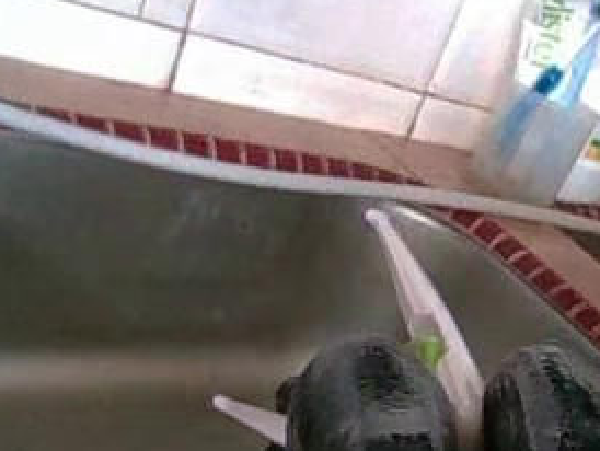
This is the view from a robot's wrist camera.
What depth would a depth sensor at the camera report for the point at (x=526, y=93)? roughly 591 mm
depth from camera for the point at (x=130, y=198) roughly 480 mm
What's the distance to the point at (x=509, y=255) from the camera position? roughly 547 mm
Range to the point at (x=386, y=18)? roughly 616 mm
